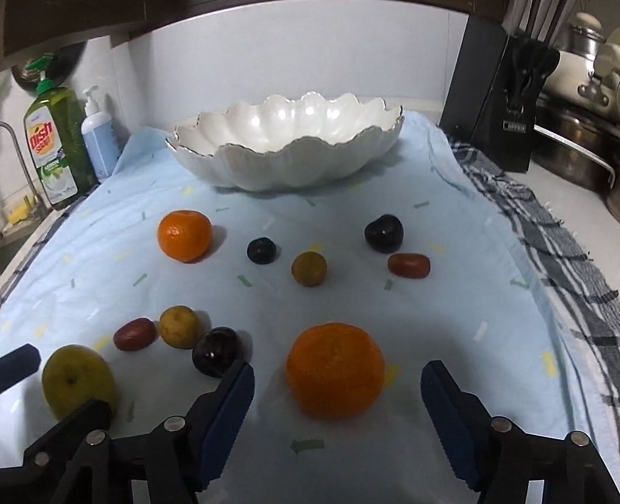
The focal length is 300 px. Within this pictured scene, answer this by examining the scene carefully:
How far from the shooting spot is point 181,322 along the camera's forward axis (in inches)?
6.13

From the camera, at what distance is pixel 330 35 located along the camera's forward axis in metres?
0.391

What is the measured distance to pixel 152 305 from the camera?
0.189m

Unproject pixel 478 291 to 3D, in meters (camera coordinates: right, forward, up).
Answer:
(0.109, 0.169, -0.024)

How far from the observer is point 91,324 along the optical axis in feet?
0.589

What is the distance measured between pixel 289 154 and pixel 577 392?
0.851 ft

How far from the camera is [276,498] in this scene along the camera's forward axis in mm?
90

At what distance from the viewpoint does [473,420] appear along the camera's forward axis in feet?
0.212

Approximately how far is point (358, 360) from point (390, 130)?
0.233 meters

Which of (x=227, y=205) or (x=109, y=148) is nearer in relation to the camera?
(x=227, y=205)

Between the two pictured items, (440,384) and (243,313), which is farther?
(243,313)

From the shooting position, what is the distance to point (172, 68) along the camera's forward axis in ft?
1.317

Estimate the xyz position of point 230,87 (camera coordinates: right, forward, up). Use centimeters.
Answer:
(-13.9, 44.0, 28.1)

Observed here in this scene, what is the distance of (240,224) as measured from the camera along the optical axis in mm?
259

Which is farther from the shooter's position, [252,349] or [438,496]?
[252,349]

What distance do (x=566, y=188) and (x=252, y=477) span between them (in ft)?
1.650

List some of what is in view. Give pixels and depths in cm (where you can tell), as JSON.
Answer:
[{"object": "knife block", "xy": [502, 105], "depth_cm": 29.7}, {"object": "bowl", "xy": [285, 144]}, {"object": "checked towel", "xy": [589, 318], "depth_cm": 14.1}]

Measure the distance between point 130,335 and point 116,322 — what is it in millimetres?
34
